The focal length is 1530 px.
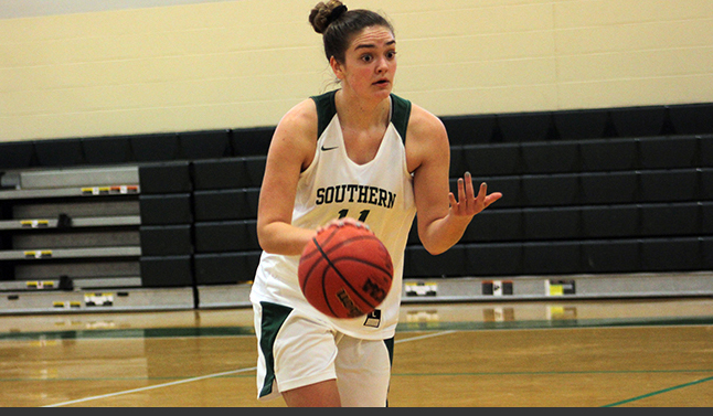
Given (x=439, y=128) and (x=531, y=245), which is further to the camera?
(x=531, y=245)

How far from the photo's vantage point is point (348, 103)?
4678 millimetres

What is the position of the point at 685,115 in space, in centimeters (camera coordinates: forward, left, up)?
(1491, -320, 90)

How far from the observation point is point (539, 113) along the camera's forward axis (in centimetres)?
1532

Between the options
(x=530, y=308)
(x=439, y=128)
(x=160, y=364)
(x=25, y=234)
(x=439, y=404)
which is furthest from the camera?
(x=25, y=234)

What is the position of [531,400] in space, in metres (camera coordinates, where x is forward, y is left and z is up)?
(7.65, -0.87, -0.96)

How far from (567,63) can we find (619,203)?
1618mm

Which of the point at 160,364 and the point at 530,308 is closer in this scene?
the point at 160,364

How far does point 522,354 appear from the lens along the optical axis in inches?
399

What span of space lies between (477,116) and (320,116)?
35.9 ft

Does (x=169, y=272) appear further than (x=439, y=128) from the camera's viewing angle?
Yes

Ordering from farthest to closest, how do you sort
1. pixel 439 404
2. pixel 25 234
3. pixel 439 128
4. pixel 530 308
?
pixel 25 234 > pixel 530 308 > pixel 439 404 > pixel 439 128

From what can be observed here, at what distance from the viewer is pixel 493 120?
15.4 m

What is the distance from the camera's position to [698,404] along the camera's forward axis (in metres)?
7.20

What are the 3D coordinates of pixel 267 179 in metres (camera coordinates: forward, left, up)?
(4.40, 0.26, 0.08)

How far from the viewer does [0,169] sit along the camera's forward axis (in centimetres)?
1688

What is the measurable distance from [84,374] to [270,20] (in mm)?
7155

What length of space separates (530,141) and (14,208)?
5.87 metres

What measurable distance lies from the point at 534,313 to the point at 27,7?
23.4 ft

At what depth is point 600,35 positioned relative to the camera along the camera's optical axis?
15.5 meters

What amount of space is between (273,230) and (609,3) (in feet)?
38.5

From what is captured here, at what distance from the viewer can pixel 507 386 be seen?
8.36 metres

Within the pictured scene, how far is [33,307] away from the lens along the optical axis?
16789 millimetres
